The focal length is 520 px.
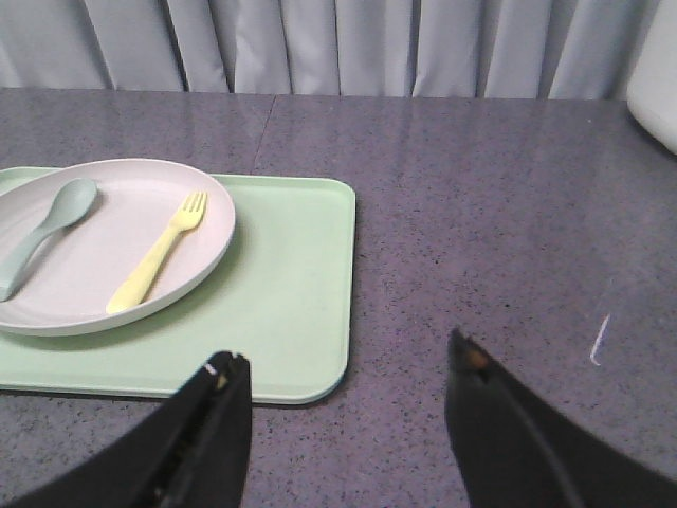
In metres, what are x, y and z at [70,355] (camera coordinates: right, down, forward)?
(-0.185, 0.079, 0.368)

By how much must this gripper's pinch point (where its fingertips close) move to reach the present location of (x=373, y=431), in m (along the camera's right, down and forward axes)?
(0.021, 0.085, 0.207)

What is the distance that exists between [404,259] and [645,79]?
0.382 meters

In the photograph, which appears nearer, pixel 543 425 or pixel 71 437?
pixel 543 425

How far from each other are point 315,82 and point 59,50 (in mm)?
351

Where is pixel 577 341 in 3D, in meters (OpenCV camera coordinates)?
(0.175, 0.072, 0.381)

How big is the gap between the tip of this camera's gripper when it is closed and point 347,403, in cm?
23.5

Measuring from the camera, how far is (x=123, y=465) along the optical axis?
71 millimetres

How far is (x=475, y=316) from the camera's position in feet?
1.308

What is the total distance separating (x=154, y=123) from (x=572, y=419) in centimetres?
56.0

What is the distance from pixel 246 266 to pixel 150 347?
0.343 ft

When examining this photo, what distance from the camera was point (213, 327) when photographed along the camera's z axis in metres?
0.389

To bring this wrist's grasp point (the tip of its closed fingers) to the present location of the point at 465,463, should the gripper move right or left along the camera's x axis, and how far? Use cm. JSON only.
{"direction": "right", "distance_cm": 2.2}

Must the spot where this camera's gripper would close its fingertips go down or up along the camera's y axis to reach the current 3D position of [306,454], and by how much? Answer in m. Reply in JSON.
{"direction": "down", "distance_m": 0.095}

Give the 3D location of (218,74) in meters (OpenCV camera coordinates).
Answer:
(-0.163, -0.233, 0.732)

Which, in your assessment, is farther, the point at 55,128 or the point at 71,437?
the point at 55,128

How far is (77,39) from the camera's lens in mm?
707

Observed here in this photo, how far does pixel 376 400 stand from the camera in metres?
0.341

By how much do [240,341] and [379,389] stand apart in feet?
0.347

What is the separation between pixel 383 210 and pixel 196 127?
0.282 m

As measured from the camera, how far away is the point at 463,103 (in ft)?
2.321

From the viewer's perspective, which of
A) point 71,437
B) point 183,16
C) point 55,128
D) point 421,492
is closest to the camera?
point 421,492

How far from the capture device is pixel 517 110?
0.687 metres

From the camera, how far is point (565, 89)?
709 mm

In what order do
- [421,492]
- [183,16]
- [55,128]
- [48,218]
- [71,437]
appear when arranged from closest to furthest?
1. [421,492]
2. [71,437]
3. [48,218]
4. [55,128]
5. [183,16]

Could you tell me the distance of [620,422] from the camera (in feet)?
1.079

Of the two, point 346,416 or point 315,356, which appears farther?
point 315,356
